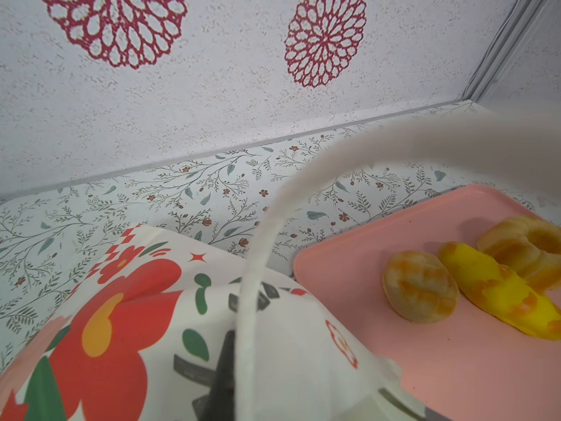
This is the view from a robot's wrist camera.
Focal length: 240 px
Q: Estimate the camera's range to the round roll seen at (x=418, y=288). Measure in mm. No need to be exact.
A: 297 millimeters
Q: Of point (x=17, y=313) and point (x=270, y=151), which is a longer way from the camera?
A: Point (x=270, y=151)
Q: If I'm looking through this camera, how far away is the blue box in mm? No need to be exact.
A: I can't answer that: there isn't a blue box in the photo.
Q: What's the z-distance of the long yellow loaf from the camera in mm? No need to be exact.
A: 313 millimeters
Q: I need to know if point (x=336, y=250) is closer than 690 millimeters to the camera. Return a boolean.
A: True
